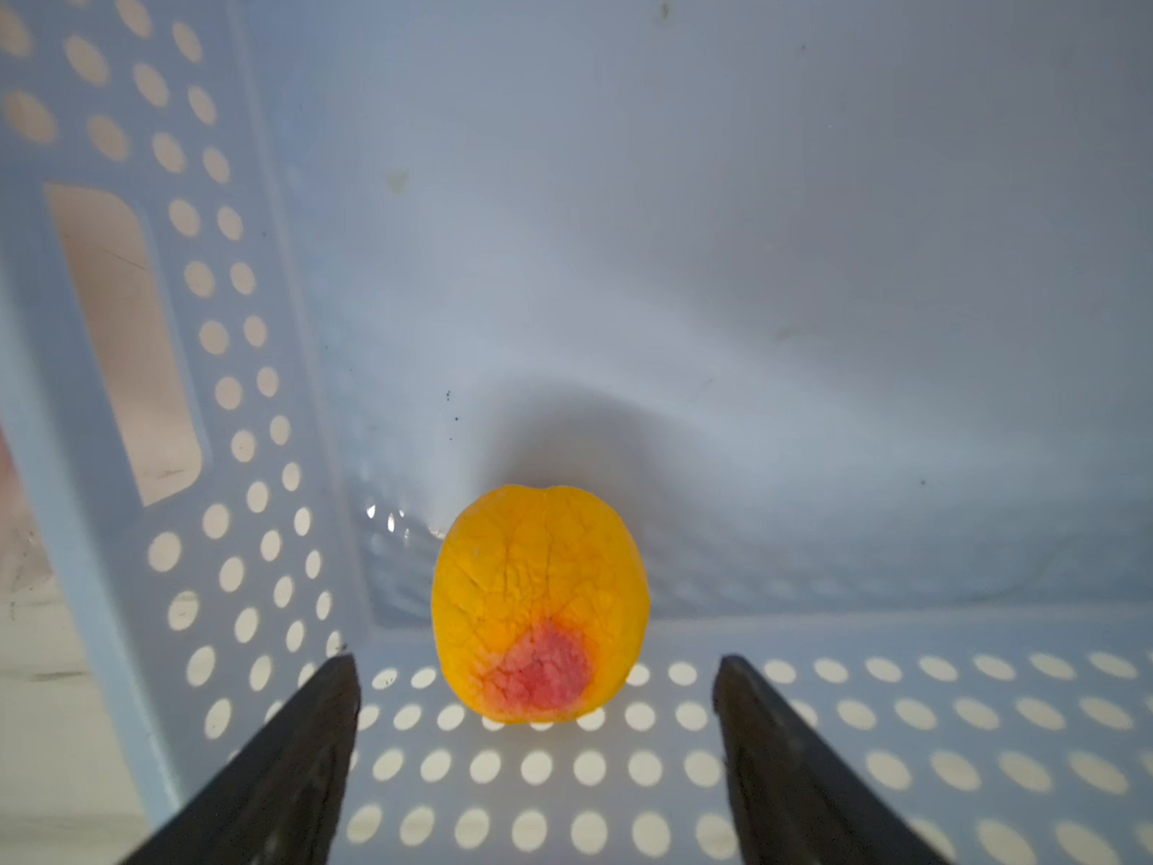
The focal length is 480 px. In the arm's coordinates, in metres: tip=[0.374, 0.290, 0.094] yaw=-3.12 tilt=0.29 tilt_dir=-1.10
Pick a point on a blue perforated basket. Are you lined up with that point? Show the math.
Blue perforated basket: at (800, 274)
Where the gripper would land: (546, 623)
Error right in the image ≈ 0.068 m
Error up in the image ≈ 0.078 m
Image right, in the arm's axes = (cos(yaw), sin(yaw)) = (cos(-3.12), sin(-3.12)) = (-1.000, -0.022)
Image up, in the arm's axes = (-sin(yaw), cos(yaw)) = (0.022, -1.000)
Move = error right · image right + error up · image up = 0.068 · (-1.000, -0.022) + 0.078 · (0.022, -1.000) = (-0.066, -0.079) m
New position = tip + move = (0.374, 0.290) + (-0.066, -0.079) = (0.308, 0.211) m
Distance to move = √((-0.066)² + (-0.079)²) = 0.103 m
Lined up (within 0.02 m)? 0.103 ≥ 0.02, so no
